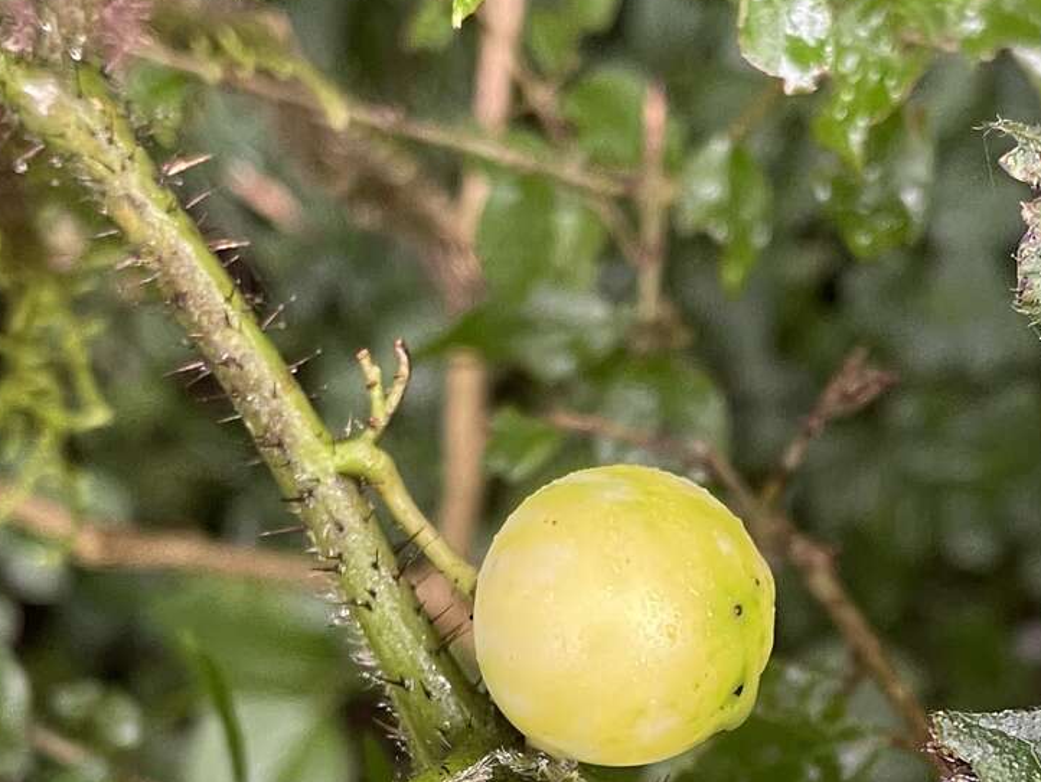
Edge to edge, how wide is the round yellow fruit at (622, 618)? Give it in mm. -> 29
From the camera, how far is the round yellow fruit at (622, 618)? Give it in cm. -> 24.8
